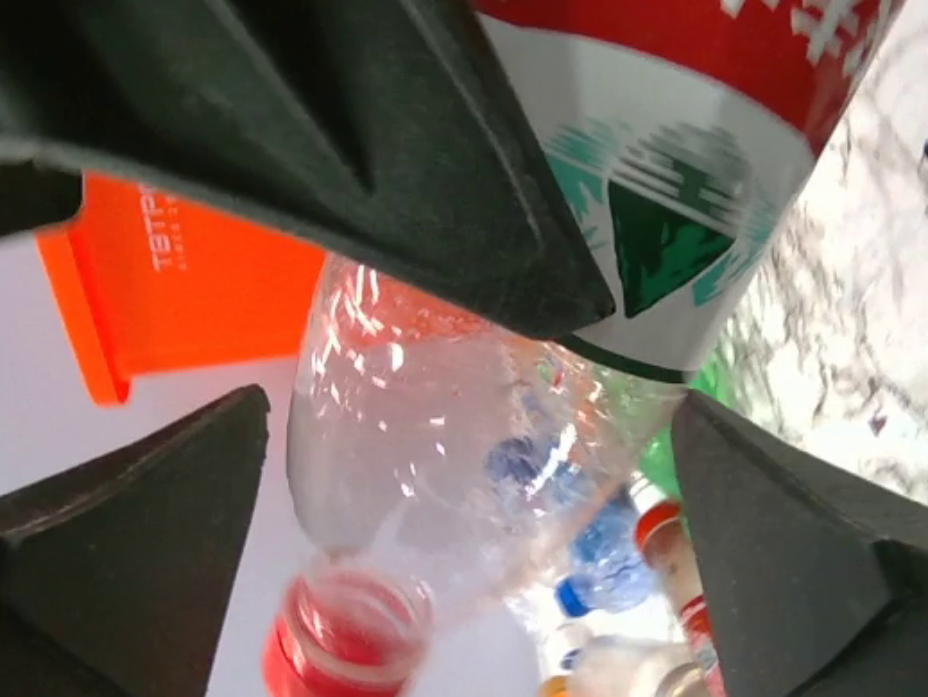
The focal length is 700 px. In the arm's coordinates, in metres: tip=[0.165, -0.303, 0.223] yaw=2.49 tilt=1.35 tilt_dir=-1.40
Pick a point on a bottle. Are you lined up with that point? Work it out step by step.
Bottle: pixel (455, 447)
Where the gripper would land if lowered straight down: right of the image
Error right in the image ≈ 0.026 m (measured in the arm's xy plane; from this camera angle, the point appears left of the landing spot)
Error up in the image ≈ 0.001 m
Image right, in the arm's axes = (cos(yaw), sin(yaw)) = (cos(2.49), sin(2.49)) = (-0.795, 0.606)
Image up, in the arm's axes = (-sin(yaw), cos(yaw)) = (-0.606, -0.795)
Move = error right × image right + error up × image up = 0.026 × (-0.795, 0.606) + 0.001 × (-0.606, -0.795) = (-0.021, 0.015) m
Goal = tip + move = (0.165, -0.303) + (-0.021, 0.015) = (0.144, -0.288) m
Distance to move = √((-0.021)² + 0.015²) = 0.026 m
Lined up (within 0.02 m)? 0.026 ≥ 0.02, so no
